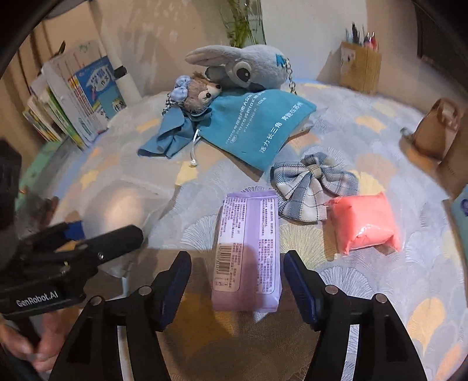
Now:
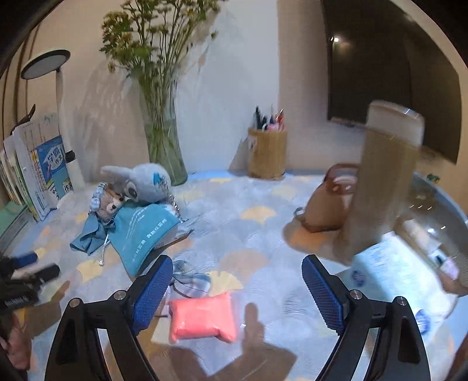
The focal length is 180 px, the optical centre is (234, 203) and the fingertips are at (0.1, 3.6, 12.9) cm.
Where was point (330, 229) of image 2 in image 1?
[433, 157]
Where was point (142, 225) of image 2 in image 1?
[268, 108]
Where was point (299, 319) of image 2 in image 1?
[431, 234]
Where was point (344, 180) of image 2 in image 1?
[447, 114]
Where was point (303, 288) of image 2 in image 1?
[430, 205]
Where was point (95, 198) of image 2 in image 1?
[180, 87]
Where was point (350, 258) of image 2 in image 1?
[453, 188]
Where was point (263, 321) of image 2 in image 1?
[408, 232]
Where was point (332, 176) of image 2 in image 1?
[441, 107]
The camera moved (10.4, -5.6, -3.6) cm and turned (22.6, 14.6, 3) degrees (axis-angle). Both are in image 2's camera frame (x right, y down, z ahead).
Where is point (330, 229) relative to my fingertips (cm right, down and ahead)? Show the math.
In image 1: (433, 157)
Lens distortion: too large to triangulate
Depth by eye ≈ 25.9 cm
Right of the camera ≈ 15.5 cm
Down from the camera ≈ 4.2 cm
Offset = (right, down, depth) - fingertips = (15.5, 4.2, 25.9) - (0.1, 3.6, 12.9) = (15.4, 0.6, 13.0) cm
Would the fingertips close on that exact spot? no
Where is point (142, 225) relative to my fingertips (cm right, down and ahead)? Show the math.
In image 1: (268, 108)
Lens distortion: too large to triangulate
Depth by eye ≈ 19.8 cm
Right of the camera ≈ -11.1 cm
Down from the camera ≈ 2.7 cm
Offset = (right, down, depth) - fingertips = (-11.1, 2.7, 19.8) - (0.1, 3.6, 12.9) = (-11.2, -0.9, 6.9) cm
Would the fingertips close on that exact spot? no
